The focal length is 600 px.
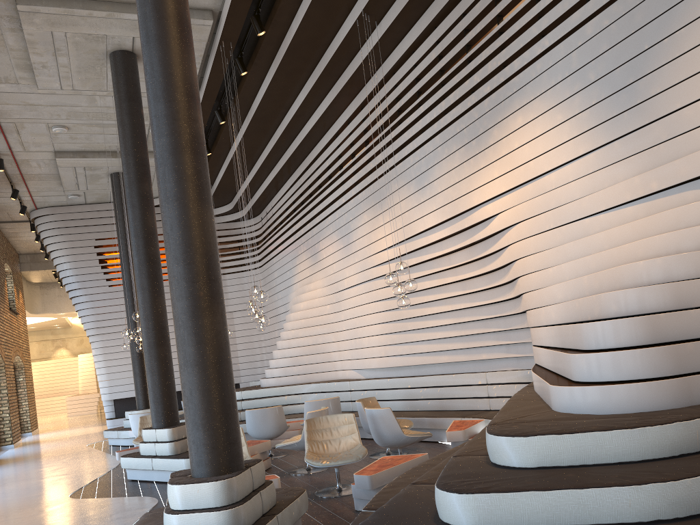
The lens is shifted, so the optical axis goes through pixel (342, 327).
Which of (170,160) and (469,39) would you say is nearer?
(170,160)

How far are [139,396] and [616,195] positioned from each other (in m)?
11.0

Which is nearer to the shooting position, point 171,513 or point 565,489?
point 565,489

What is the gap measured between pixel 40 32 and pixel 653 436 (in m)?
8.46

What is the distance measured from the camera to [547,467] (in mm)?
3062

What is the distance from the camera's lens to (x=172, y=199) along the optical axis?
4.20m

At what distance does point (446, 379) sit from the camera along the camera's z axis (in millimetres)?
8778

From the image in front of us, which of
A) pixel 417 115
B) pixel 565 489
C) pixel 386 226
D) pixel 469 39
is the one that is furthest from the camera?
pixel 386 226

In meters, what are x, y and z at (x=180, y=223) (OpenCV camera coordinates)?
(-1.13, -0.72, 4.19)

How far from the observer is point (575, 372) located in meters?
3.72

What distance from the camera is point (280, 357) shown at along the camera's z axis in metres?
12.1

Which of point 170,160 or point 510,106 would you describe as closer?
point 170,160

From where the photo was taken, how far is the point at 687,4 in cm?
422

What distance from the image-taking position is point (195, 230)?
4.21m

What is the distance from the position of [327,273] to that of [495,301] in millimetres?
4693

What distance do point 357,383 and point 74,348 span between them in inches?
1149

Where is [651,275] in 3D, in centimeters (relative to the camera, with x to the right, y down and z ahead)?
(203, -35, 396)

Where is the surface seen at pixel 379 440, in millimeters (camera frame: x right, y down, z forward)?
(417, 1280, 6834)

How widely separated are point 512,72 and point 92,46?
226 inches

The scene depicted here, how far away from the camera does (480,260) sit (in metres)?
7.34

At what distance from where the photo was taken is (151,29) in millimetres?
4252

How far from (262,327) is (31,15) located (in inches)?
215

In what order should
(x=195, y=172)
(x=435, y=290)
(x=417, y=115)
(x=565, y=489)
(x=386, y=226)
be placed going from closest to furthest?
1. (x=565, y=489)
2. (x=195, y=172)
3. (x=417, y=115)
4. (x=435, y=290)
5. (x=386, y=226)
